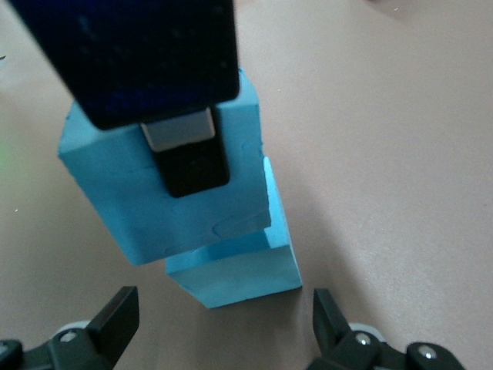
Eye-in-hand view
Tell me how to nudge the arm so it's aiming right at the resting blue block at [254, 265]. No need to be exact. Slide 14mm to the right and 19mm up.
